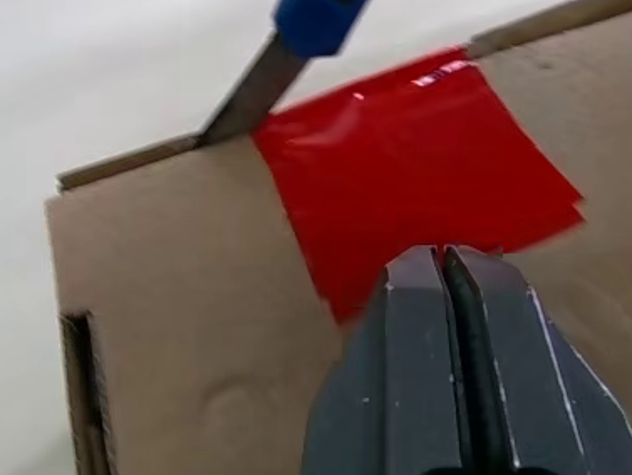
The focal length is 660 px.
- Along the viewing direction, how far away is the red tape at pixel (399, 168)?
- around 0.118 m
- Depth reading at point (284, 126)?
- around 0.130 m
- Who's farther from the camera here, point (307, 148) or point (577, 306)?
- point (307, 148)
